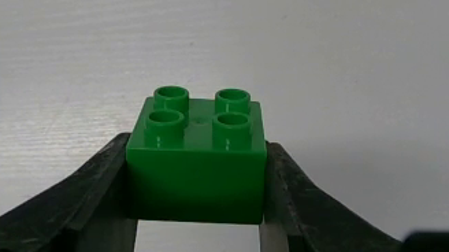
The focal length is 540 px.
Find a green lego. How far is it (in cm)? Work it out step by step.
Pixel: (195, 149)
Edges: (126, 151), (266, 158)
Apparent size = √((266 - 126)² + (158 - 151)²) = 140 px
Real size ≈ 3.2 cm
Distance = focal length · real size / apparent size = 540 · 3.2 / 140 = 12.3 cm
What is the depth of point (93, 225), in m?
0.091
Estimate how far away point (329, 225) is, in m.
0.085
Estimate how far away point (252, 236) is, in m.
0.344
